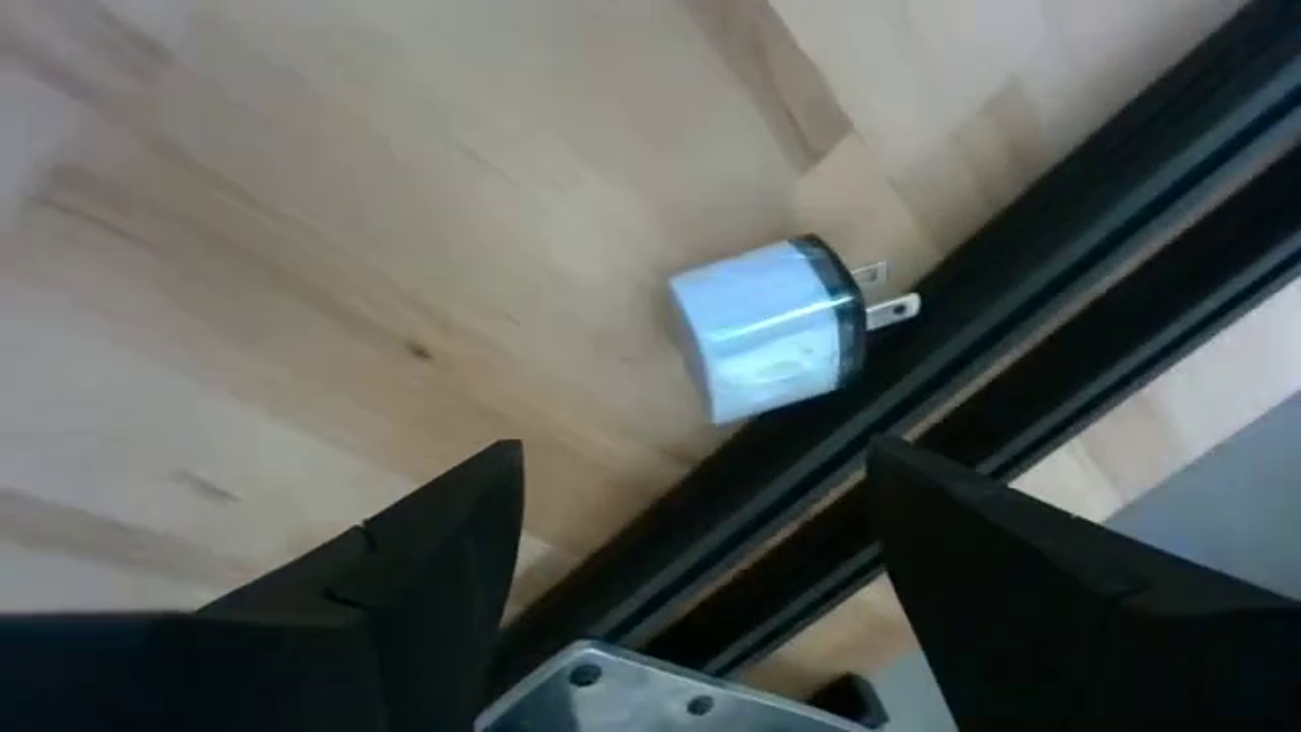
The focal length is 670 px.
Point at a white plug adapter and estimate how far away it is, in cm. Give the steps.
Position in the image: (769, 332)
Endpoints: (774, 244), (822, 393)
Apparent size = sqrt((822 - 774)^2 + (393 - 244)^2) = 157 px
Actual size ≈ 3.9 cm
Depth = focal length * actual size / apparent size = 670 * 3.9 / 157 = 16.6 cm
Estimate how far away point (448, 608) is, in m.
0.07
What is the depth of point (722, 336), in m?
0.15
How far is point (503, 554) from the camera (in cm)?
9.3
